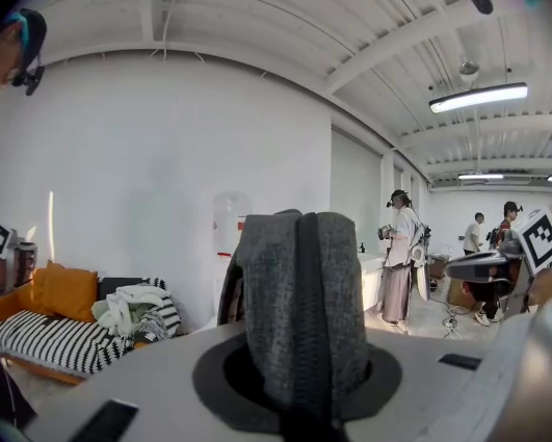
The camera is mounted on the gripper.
Say the depth of the spot at pixel [391, 169]. Use metres. Tell me briefly. -> The spot at pixel [391, 169] sits about 2.5 m away.
What's the distance to the spot at pixel [198, 291] from the camera position (metres)? Tell me briefly. -> Around 1.2 m.
Is it the spot at pixel [166, 137] or the spot at pixel [285, 165] that's farther from the camera? Tell me briefly. -> The spot at pixel [285, 165].
closer one? the spot at pixel [392, 169] / the spot at pixel [419, 180]
Tell me briefly. -> The nearer one is the spot at pixel [392, 169].
What's the length of the vector from the spot at pixel [392, 169] to the spot at pixel [308, 227] (metres)? Tell me briefly. -> 3.4 m
